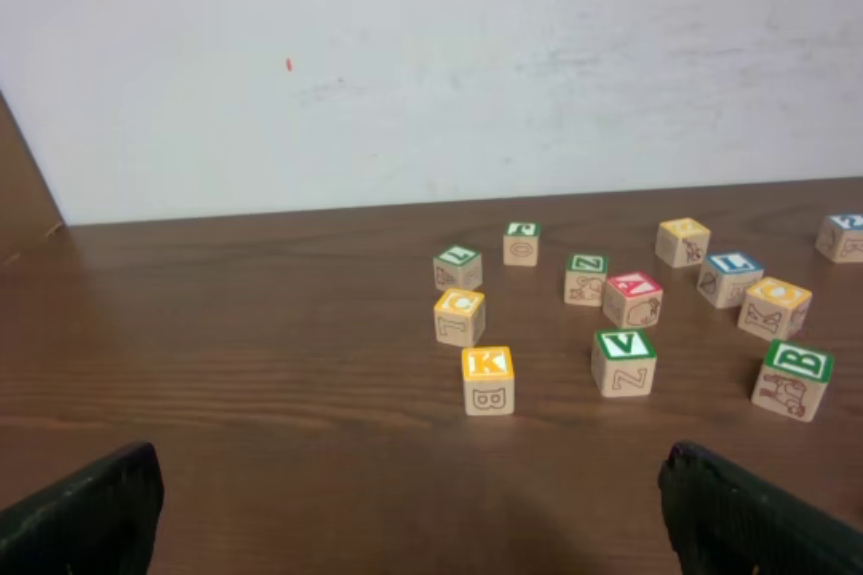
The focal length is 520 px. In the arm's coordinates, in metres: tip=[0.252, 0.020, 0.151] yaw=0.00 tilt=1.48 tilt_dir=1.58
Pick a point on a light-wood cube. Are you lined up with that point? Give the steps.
Light-wood cube: at (795, 374)
Where the gripper would land if lowered vertically: below the picture
Error right in the picture ≈ 0.202 m
Error up in the picture ≈ 0.154 m
Picture right, in the arm's axes = (cos(yaw), sin(yaw)) = (cos(0.00), sin(0.00)) = (1.000, 0.000)
Picture up, in the arm's axes = (-sin(yaw), cos(yaw)) = (0.000, 1.000)
Move = error right × picture right + error up × picture up = 0.202 × (1.000, 0.000) + 0.154 × (0.000, 1.000) = (0.202, 0.154) m
New position = tip + move = (0.252, 0.020) + (0.202, 0.154) = (0.454, 0.174) m
Length of the move = √(0.202² + 0.154²) = 0.254 m
Lined up (within 0.02 m)? 0.254 ≥ 0.02, so no
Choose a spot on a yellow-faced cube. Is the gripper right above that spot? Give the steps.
Yellow-faced cube: at (777, 302)
Where the gripper would land if lowered vertically: below the picture
Error right in the picture ≈ 0.231 m
Error up in the picture ≈ 0.221 m
Picture right, in the arm's axes = (cos(yaw), sin(yaw)) = (cos(0.00), sin(0.00)) = (1.000, 0.000)
Picture up, in the arm's axes = (-sin(yaw), cos(yaw)) = (0.000, 1.000)
Move = error right × picture right + error up × picture up = 0.231 × (1.000, 0.000) + 0.221 × (0.000, 1.000) = (0.231, 0.221) m
New position = tip + move = (0.252, 0.020) + (0.231, 0.221) = (0.483, 0.241) m
Length of the move = √(0.231² + 0.221²) = 0.320 m
Lined up (within 0.02 m)? 0.320 ≥ 0.02, so no
